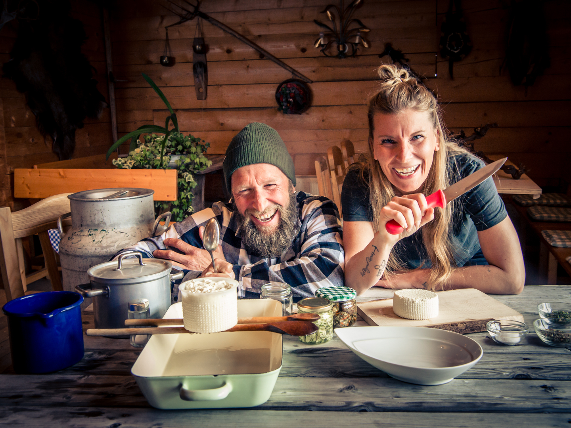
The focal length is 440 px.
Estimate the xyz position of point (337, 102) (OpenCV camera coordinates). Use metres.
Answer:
(0.51, -1.11, 4.31)

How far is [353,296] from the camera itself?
110cm

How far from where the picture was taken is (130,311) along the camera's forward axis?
40.1 inches

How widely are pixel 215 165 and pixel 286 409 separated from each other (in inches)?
127

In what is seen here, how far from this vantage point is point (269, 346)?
0.99 metres

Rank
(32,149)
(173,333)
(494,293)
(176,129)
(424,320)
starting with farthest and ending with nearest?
1. (32,149)
2. (176,129)
3. (494,293)
4. (424,320)
5. (173,333)

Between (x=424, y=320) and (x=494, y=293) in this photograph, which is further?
(x=494, y=293)

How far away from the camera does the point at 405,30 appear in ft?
13.4

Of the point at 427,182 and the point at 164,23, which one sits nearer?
the point at 427,182

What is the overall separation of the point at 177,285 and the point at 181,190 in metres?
1.86

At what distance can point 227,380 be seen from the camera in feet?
2.51

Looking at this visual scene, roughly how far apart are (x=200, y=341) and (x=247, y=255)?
66 cm

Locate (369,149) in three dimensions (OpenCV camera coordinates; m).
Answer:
(0.31, -0.24, 1.62)

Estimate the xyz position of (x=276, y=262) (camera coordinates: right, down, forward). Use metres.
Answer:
(-0.03, 0.18, 1.60)

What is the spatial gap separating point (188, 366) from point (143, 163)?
2244 millimetres

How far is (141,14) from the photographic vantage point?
4.56m

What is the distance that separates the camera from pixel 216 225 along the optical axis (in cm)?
110

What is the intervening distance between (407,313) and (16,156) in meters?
3.58

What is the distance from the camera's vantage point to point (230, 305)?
2.83 ft

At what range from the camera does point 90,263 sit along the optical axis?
156cm

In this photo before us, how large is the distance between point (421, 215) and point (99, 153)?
14.0 ft

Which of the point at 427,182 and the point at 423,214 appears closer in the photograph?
the point at 423,214

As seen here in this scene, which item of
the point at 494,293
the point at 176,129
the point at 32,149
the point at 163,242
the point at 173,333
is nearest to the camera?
the point at 173,333
